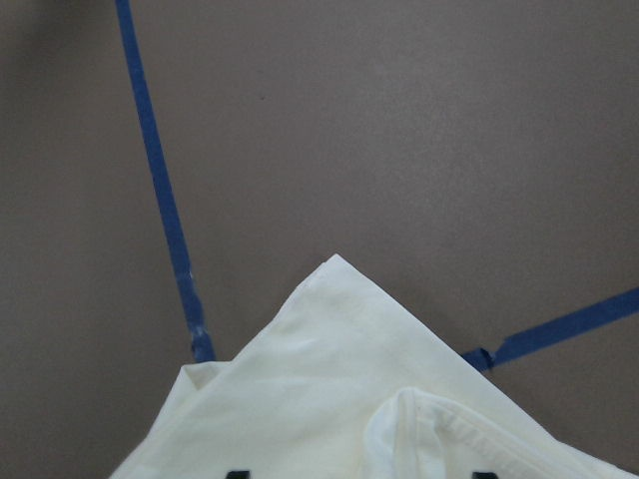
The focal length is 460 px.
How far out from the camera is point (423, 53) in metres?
0.28

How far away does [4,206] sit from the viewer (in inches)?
11.50

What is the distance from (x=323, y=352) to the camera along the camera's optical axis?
0.22 meters

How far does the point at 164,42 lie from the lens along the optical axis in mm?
320

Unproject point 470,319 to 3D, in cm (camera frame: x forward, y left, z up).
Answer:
(21.8, -7.1, -3.9)

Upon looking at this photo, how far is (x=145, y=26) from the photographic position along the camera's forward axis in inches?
12.94

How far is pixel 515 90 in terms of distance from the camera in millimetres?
259

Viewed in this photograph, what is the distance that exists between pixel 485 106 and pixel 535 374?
14.5 centimetres

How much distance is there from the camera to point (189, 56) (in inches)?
12.25

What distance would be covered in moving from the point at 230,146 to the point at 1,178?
0.515ft

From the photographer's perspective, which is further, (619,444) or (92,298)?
(92,298)

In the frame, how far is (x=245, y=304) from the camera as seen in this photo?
24.1cm

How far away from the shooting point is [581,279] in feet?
0.71

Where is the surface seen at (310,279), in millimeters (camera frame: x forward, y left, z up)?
(237, 6, -22)

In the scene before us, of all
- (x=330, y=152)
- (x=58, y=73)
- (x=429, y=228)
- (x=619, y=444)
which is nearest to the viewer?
(x=619, y=444)

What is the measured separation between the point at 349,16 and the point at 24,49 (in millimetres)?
244

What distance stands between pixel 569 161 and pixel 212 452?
227 millimetres

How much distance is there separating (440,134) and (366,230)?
70 mm

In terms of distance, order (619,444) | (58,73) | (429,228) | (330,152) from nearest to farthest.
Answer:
(619,444) < (429,228) < (330,152) < (58,73)

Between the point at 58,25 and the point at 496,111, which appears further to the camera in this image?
the point at 58,25

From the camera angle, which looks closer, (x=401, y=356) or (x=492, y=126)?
(x=401, y=356)

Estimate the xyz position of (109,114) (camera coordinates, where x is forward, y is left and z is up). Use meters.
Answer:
(0.305, 0.140, 0.082)

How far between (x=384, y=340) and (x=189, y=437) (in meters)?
0.10
